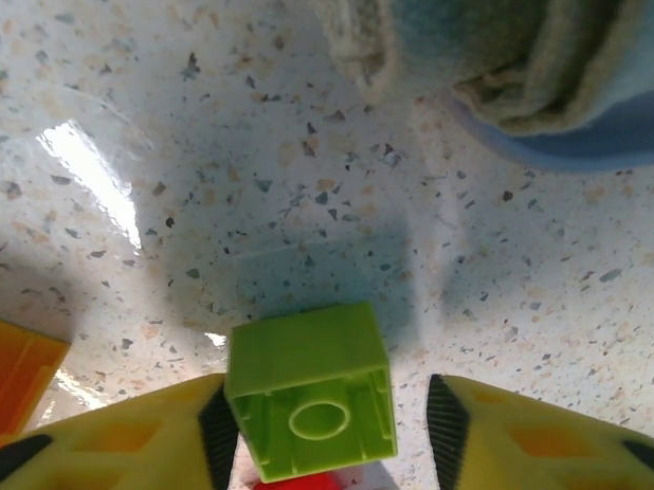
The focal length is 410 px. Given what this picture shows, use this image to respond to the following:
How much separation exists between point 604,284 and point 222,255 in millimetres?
96

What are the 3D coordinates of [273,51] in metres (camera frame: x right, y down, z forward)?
(-0.009, -0.032, 0.068)

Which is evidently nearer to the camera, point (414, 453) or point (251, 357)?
point (251, 357)

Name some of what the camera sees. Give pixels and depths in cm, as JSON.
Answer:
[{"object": "green brick", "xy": [307, 387], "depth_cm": 8.5}]

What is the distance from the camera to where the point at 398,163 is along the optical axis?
0.266 ft

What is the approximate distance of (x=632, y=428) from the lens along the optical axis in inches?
5.64

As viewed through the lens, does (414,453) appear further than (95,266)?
Yes

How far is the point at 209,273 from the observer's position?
0.09 m

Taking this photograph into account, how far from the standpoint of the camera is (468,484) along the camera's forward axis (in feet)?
0.22

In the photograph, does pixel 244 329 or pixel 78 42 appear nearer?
pixel 78 42

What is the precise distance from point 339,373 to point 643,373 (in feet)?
0.36

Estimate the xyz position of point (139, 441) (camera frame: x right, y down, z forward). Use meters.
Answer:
(-0.032, 0.034, 0.070)

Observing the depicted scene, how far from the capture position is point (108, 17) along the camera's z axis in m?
0.06

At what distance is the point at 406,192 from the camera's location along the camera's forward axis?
0.08 m

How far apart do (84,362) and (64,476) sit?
0.156 ft

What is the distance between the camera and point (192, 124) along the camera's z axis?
7.2 cm

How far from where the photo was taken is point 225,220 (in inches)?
3.26
